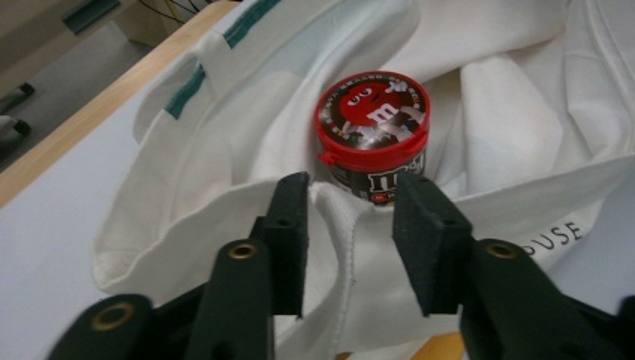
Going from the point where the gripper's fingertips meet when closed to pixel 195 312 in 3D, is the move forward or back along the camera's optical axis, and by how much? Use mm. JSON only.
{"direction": "back", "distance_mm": 46}

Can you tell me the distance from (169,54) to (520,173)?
1.463 ft

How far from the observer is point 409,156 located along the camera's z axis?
172 millimetres

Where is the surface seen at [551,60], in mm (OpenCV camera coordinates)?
(179, -91, 246)

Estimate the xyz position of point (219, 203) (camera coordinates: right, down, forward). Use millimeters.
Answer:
(-46, 11, 151)

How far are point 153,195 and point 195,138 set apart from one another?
4.3cm

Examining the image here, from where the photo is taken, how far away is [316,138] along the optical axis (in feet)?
0.644

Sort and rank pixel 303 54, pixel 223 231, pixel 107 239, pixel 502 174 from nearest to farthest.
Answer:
1. pixel 107 239
2. pixel 223 231
3. pixel 502 174
4. pixel 303 54

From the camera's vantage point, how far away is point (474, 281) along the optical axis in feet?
0.212

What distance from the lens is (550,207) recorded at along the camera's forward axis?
6.43 inches

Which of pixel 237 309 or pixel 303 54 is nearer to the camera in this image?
pixel 237 309

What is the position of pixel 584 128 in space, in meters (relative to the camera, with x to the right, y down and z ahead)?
(0.166, -0.032, 0.201)

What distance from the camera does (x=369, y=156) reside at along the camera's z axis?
0.545 feet

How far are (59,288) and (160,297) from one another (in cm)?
17.2

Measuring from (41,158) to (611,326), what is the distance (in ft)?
1.619

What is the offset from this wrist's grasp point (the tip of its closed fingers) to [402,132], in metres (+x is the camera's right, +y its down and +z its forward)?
(0.033, -0.031, 0.052)

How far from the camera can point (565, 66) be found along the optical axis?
235 millimetres

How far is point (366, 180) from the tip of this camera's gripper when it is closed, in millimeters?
73

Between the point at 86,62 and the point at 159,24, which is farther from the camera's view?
the point at 86,62

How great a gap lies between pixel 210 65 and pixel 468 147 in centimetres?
16.0

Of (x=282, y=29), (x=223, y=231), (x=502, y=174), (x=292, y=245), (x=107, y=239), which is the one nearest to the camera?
(x=292, y=245)

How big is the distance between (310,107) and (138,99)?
262 millimetres

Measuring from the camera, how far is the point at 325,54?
0.234 m

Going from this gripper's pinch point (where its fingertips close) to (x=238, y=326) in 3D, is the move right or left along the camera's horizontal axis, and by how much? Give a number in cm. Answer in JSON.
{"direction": "left", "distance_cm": 2.2}

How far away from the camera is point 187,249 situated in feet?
0.483

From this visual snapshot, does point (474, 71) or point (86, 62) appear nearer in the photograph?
point (474, 71)

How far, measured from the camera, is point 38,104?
5.207 feet
